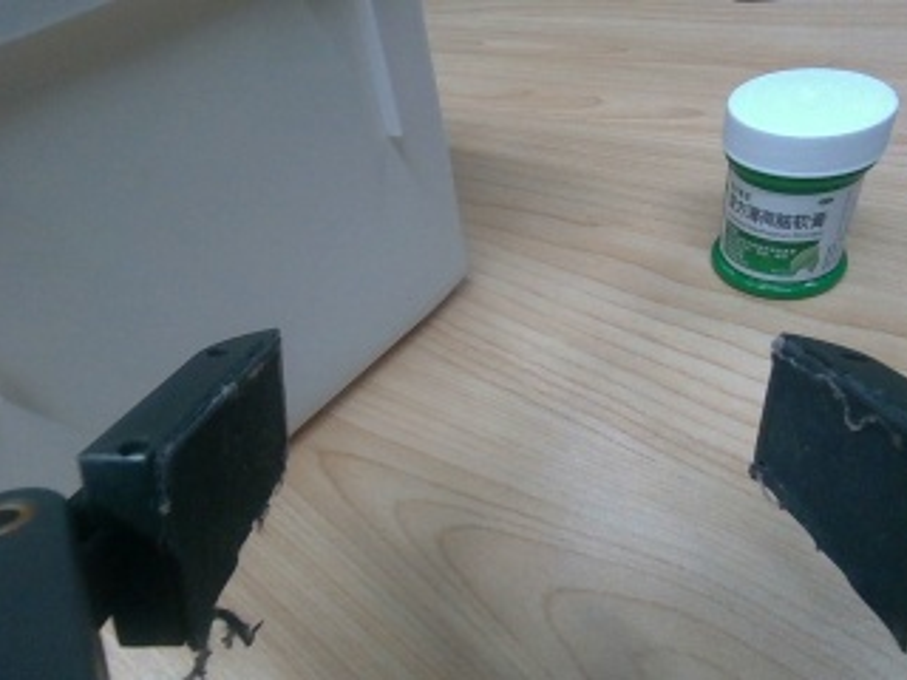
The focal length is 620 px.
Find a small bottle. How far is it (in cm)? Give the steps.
Pixel: (809, 117)
Endpoints: (781, 296), (818, 70)
Apparent size = sqrt((818 - 781)**2 + (296 - 70)**2) = 229 px
True size ~ 6.4 cm
Distance from the camera = focal length * true size / apparent size = 620 * 6.4 / 229 = 17.3 cm
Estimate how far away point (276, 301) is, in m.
0.156
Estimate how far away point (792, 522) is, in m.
0.138
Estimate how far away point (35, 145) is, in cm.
10.2
